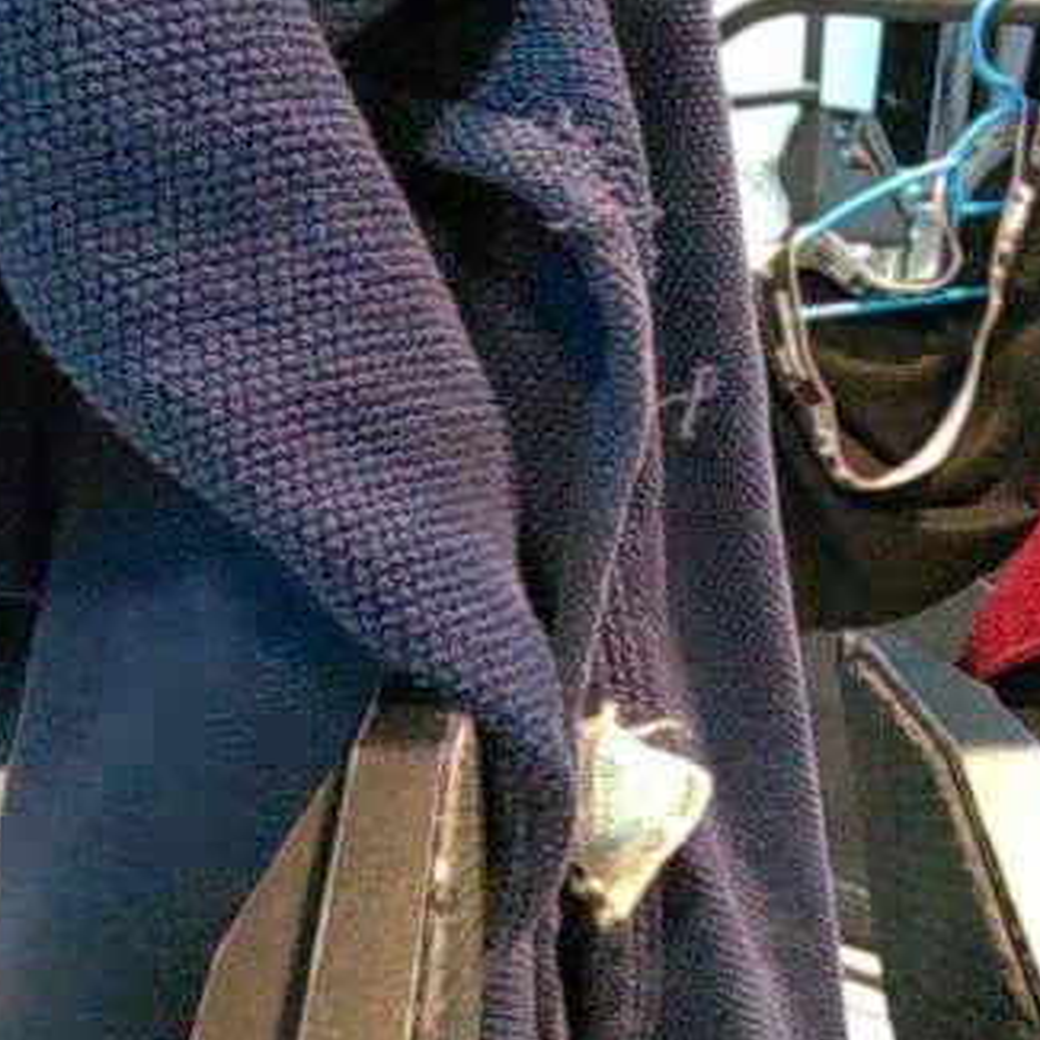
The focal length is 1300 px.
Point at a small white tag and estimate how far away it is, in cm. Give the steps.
Position in the image: (644, 795)
Opposite edges: (635, 906), (650, 725)
Size in the image = √((650 − 635)² + (906 − 725)²) = 182 px
Actual size ≈ 1.7 cm
Distance = focal length × actual size ÷ size in the image = 1300 × 1.7 ÷ 182 = 12.1 cm
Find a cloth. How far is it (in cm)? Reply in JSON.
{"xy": [238, 100], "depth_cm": 8.3}
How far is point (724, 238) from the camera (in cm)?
13.9
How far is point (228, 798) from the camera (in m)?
0.10
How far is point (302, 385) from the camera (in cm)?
8.8
